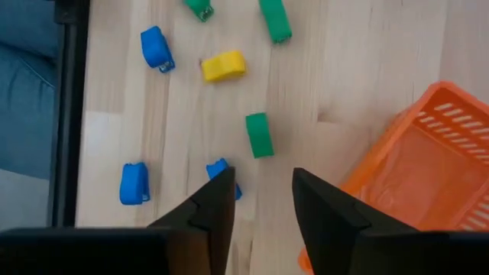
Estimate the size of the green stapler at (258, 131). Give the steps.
Physical size ≈ 3.7 cm
Edges: (255, 114), (263, 157)
Apparent size = sqrt((263 - 255)^2 + (157 - 114)^2) = 44 px
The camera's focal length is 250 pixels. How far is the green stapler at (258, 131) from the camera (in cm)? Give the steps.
Depth = focal length * physical size / apparent size = 250 * 3.7 / 44 = 21.0 cm
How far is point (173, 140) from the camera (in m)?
0.237
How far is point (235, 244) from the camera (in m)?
0.230
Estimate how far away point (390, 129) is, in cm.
19.5
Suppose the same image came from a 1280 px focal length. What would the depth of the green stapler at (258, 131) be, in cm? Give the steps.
Depth = focal length * physical size / apparent size = 1280 * 3.7 / 44 = 107.6 cm
